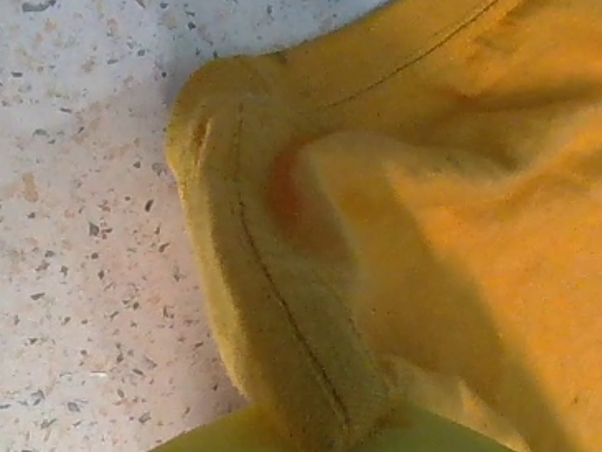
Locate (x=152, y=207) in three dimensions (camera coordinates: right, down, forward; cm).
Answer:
(-4.1, -0.5, 18.0)

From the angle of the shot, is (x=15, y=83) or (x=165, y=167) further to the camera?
(x=165, y=167)

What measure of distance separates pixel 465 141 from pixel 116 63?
0.113m

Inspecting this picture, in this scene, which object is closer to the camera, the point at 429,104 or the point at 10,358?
the point at 10,358

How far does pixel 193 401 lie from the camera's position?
7.88 inches

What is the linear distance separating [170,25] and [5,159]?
54 mm

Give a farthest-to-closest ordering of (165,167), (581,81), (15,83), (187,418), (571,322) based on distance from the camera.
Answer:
1. (571,322)
2. (581,81)
3. (187,418)
4. (165,167)
5. (15,83)

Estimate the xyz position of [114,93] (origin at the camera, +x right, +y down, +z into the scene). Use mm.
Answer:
(-49, -35, 169)

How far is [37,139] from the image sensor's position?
16.3cm

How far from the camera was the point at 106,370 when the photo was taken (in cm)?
18.5

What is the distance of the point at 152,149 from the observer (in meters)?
0.177

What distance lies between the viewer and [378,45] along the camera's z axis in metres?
0.198

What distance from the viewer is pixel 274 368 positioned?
0.088 m

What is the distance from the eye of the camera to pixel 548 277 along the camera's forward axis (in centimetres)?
25.1

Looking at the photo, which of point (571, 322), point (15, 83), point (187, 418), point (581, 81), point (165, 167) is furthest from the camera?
point (571, 322)

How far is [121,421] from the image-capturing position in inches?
7.51

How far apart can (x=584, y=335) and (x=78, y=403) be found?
204 mm

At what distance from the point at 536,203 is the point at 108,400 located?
0.160 metres

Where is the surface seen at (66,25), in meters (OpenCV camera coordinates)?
(-0.059, -0.050, 0.159)

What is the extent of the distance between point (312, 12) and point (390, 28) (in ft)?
0.088

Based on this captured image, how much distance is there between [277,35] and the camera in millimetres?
186

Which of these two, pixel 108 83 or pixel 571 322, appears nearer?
pixel 108 83

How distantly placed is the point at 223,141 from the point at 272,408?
0.265 ft
